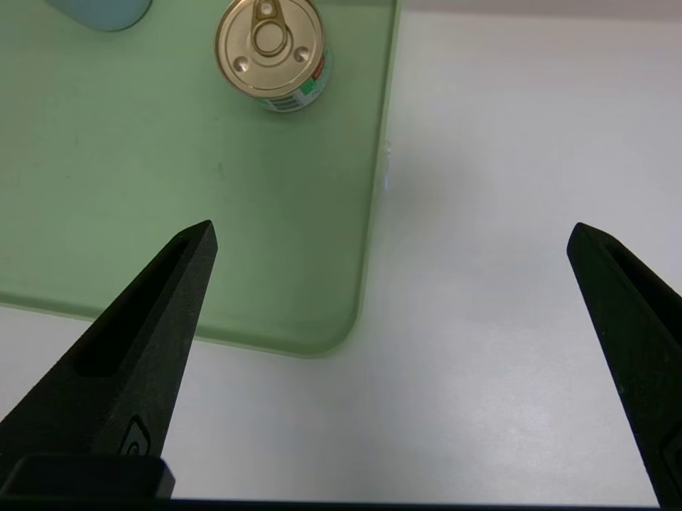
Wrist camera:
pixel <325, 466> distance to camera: 29.7 centimeters.
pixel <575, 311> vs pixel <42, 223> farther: Pixel <42, 223>.
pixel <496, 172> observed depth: 28.2 centimeters.
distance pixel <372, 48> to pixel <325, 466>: 27.1 centimeters.
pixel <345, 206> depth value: 29.6 centimeters.
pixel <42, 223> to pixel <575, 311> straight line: 36.7 centimeters.
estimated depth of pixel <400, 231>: 29.1 centimeters.
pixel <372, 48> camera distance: 29.5 centimeters.
